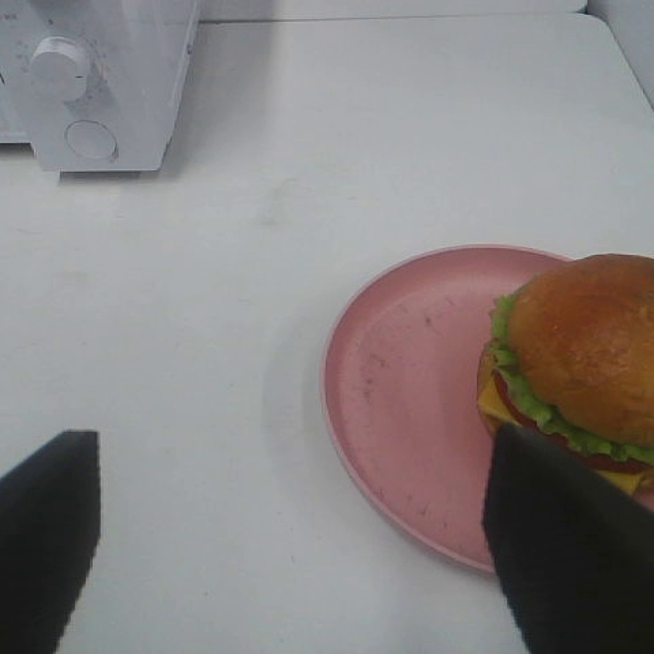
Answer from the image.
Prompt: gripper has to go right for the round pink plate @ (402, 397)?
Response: Yes.

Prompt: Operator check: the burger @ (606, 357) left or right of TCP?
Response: My answer: right.

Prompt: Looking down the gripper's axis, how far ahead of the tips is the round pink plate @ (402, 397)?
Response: 25.0 centimeters ahead.

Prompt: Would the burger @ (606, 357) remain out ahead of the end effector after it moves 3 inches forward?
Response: Yes.

